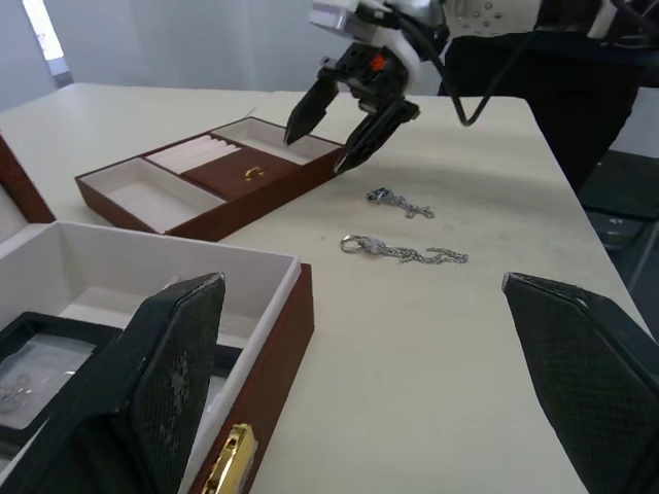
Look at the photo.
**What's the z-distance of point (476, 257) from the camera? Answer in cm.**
29.7cm

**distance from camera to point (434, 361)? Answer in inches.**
8.8in

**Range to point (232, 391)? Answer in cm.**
14.8cm

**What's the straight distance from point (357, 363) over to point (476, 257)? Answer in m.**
0.130m

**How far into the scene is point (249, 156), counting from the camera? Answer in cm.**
39.0cm

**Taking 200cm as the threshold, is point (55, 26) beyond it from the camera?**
no

